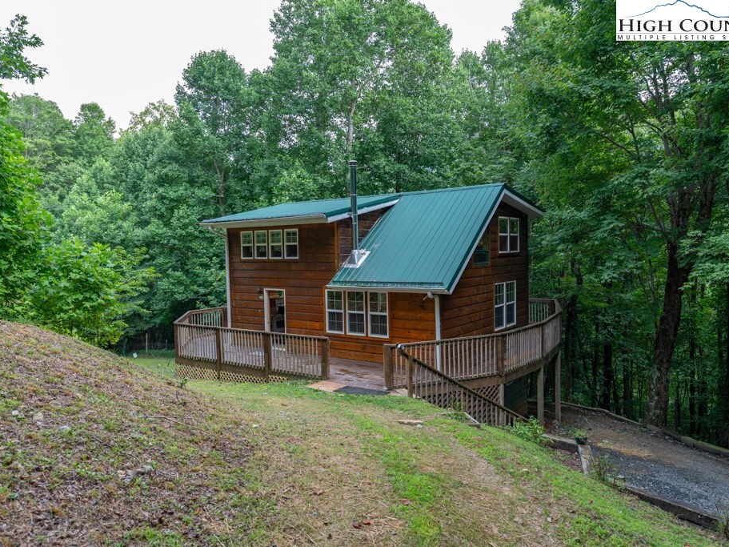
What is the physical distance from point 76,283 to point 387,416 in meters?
7.45

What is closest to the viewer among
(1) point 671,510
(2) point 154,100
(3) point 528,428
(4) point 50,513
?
(4) point 50,513

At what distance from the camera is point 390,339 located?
12587 mm

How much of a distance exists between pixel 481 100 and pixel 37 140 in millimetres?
33526

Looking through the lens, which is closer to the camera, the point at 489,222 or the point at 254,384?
the point at 254,384

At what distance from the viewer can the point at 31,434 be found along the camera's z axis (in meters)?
4.03

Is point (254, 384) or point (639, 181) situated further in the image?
point (639, 181)

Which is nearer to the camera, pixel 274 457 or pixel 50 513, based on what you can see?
pixel 50 513

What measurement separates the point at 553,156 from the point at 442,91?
1185 centimetres

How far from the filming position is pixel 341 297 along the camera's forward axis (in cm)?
1358

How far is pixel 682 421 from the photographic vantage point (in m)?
22.7

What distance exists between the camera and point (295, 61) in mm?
27329

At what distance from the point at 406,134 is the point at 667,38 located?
1488 cm

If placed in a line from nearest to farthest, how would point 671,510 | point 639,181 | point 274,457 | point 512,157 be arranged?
point 274,457 → point 671,510 → point 639,181 → point 512,157

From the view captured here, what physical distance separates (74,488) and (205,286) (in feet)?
70.3

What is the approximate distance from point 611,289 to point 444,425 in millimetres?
15832

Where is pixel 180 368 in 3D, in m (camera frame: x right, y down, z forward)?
(-5.29, 2.74, 13.29)

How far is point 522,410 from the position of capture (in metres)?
16.0

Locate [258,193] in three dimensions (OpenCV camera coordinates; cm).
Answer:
(-623, -469, 2703)

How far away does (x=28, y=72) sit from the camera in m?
13.9

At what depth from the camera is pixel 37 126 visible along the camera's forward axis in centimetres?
3929

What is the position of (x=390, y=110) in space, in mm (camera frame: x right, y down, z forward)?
(1456, -8926, 25265)

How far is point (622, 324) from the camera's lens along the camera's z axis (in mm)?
21518
